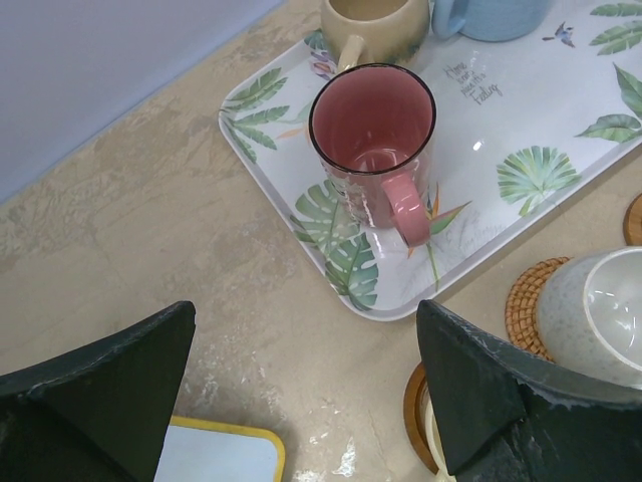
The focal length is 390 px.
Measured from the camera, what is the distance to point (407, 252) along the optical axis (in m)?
0.354

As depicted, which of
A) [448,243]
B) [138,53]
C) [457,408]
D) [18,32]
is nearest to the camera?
[457,408]

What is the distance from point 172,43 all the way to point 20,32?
0.148 meters

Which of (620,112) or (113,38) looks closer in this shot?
(620,112)

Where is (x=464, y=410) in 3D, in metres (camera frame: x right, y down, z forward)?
(0.035, 0.042, 0.099)

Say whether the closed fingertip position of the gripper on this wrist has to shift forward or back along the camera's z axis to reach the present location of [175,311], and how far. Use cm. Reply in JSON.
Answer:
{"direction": "back", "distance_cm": 1.9}

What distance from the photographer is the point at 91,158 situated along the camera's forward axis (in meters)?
0.460

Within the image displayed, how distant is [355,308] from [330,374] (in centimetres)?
6.1

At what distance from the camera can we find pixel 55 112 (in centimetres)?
44.8

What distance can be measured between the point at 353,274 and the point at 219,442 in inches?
6.82

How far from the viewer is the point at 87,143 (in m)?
0.469

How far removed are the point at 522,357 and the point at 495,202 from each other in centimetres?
29.1

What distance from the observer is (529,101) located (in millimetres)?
375

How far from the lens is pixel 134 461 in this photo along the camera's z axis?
0.100m

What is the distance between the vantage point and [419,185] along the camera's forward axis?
30.1 cm

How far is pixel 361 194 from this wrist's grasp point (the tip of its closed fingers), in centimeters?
15.2

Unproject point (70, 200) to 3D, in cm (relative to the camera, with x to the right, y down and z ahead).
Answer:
(-29.6, -5.1, 44.7)

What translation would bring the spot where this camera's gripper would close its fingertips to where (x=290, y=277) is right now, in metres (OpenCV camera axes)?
(-0.026, 0.007, 0.223)

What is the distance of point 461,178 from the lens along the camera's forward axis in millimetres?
364

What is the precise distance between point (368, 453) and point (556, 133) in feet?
1.085

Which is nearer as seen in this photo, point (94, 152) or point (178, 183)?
point (178, 183)

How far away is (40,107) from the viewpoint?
1.422 feet

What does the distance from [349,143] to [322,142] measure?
0.186ft

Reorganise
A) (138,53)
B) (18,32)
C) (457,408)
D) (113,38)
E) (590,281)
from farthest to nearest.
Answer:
(138,53) → (113,38) → (18,32) → (590,281) → (457,408)

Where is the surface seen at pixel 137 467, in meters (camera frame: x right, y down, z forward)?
(-0.050, 0.059, 0.102)

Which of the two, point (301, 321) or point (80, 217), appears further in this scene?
point (80, 217)

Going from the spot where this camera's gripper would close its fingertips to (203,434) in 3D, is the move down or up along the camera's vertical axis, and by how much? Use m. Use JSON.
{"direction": "down", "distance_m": 0.114}
